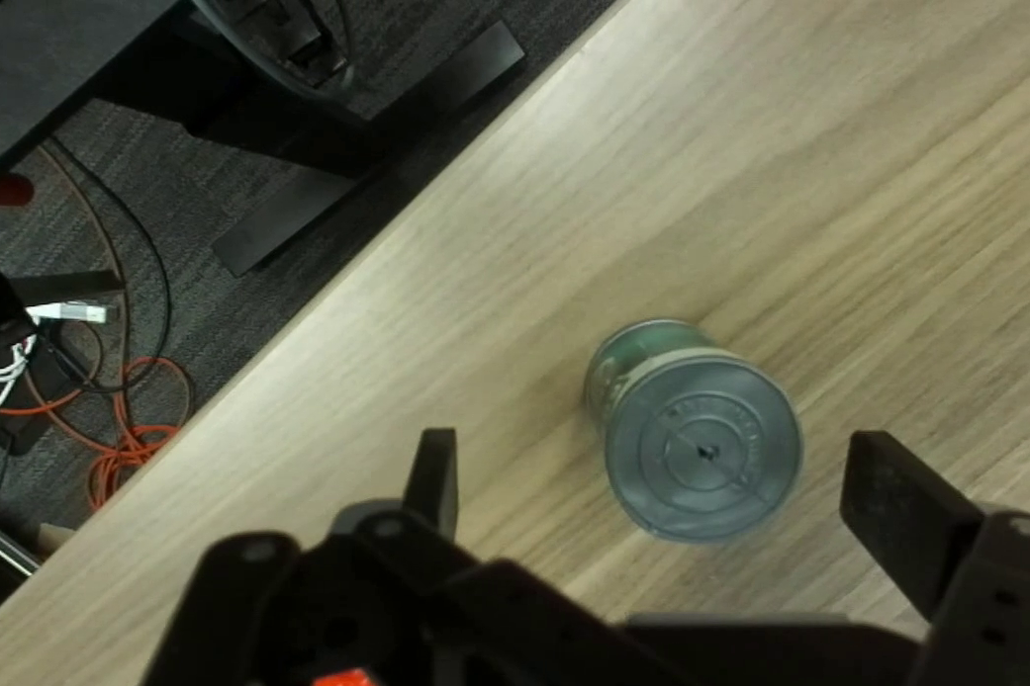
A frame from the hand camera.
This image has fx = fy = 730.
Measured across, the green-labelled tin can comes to 4.3 cm.
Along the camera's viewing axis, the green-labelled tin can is 16.5 cm out.
